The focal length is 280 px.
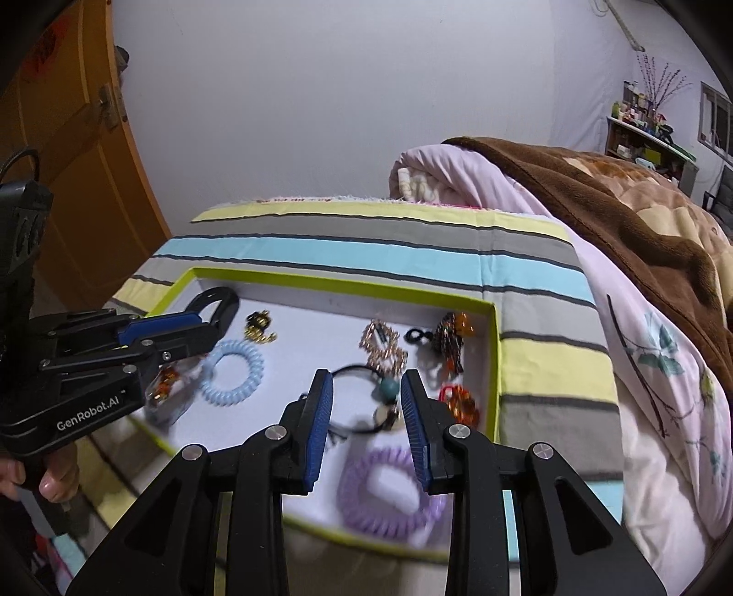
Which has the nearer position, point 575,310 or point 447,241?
point 575,310

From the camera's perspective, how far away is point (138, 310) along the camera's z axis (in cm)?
26.5

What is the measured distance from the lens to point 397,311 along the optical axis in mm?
202

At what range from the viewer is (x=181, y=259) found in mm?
334

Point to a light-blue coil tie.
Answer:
[234, 372]

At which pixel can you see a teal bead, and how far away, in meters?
(388, 386), 0.165 meters

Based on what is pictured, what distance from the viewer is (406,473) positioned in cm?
13.4

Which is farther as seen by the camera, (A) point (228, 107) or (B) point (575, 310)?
(A) point (228, 107)

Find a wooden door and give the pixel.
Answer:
(79,174)

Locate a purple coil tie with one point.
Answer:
[388,494]

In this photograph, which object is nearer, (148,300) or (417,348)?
(417,348)

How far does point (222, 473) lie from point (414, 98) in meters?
1.38

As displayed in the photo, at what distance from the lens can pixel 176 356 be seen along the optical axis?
12.9 cm

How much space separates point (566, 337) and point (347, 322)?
17.4 centimetres

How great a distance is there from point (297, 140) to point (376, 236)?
1027 mm

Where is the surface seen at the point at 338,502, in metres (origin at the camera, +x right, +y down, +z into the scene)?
(-0.014, 0.106, 0.126)

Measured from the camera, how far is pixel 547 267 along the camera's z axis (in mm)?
234

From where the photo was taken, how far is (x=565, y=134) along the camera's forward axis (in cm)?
118.2

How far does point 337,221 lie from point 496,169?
336 millimetres

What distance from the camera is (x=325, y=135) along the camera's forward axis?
41.44 inches

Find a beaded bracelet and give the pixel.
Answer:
[451,340]

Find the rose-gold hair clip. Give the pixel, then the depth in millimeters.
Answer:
(383, 344), 197 millimeters

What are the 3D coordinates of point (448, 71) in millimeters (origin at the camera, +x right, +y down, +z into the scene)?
(381, -1076, 907)
